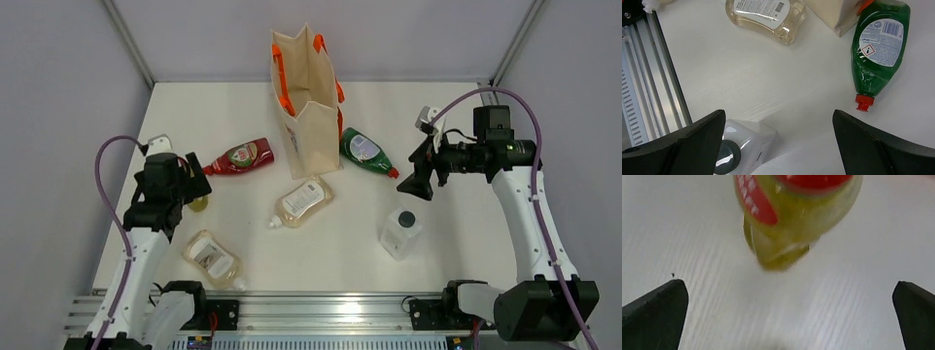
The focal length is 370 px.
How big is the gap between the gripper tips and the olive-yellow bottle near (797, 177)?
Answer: about 6.2 centimeters
